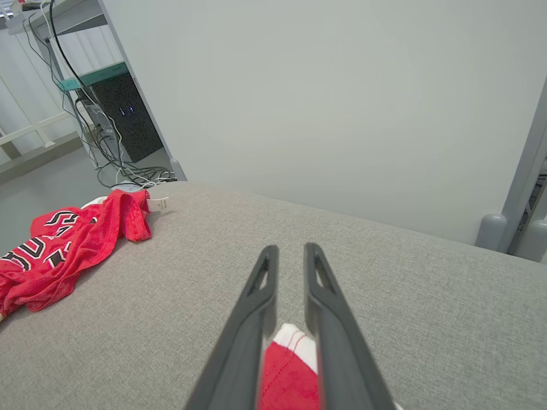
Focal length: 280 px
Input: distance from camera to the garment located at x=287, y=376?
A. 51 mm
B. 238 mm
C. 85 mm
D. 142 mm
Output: D
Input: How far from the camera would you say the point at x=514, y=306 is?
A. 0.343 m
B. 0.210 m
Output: B
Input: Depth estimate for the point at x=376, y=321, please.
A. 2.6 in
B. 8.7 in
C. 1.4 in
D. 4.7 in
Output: B
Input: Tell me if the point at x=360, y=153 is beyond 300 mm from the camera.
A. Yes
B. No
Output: A
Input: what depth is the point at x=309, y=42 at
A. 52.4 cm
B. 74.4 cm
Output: A
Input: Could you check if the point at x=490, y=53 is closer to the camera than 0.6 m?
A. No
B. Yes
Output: B
